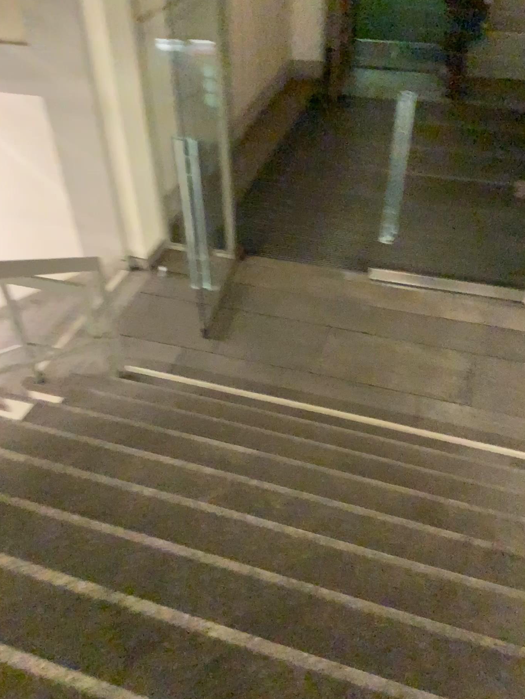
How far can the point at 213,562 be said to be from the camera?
2.10 metres

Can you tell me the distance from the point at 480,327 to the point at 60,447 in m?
3.32

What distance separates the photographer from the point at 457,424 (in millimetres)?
3879

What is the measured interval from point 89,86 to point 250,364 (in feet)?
7.80

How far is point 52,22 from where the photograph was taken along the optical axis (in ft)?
14.0

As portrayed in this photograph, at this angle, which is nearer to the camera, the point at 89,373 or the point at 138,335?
the point at 89,373

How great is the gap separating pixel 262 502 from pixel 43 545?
910mm

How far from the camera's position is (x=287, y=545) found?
2.31 meters

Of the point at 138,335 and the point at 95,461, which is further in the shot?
the point at 138,335

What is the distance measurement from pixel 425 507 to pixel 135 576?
1.36m

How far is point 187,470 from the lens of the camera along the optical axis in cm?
282

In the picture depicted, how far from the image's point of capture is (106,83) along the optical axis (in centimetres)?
445

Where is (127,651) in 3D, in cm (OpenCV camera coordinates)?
(-37, 83, 168)

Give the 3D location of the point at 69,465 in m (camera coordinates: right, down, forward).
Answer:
(-0.86, 0.51, 2.71)

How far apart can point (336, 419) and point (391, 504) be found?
1.09 m

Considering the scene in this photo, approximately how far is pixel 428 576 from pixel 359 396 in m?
2.01

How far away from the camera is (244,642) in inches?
66.6

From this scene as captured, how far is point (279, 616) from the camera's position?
1905mm

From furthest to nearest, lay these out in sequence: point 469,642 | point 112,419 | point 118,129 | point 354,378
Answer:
point 118,129
point 354,378
point 112,419
point 469,642

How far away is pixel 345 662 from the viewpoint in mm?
1740

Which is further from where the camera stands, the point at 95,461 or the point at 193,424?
the point at 193,424

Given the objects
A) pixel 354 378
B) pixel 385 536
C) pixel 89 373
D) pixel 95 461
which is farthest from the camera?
pixel 354 378

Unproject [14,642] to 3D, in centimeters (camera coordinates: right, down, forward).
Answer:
(-68, 81, 168)
